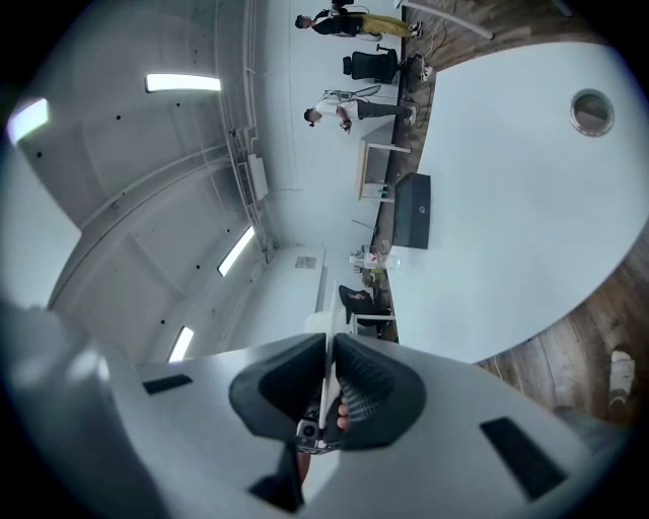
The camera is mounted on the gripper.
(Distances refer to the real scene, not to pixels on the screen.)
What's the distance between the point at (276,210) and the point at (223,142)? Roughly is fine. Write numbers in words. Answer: Seven feet
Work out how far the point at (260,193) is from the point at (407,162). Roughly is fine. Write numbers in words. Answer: Nine feet
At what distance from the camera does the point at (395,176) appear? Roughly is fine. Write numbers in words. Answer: Eight feet
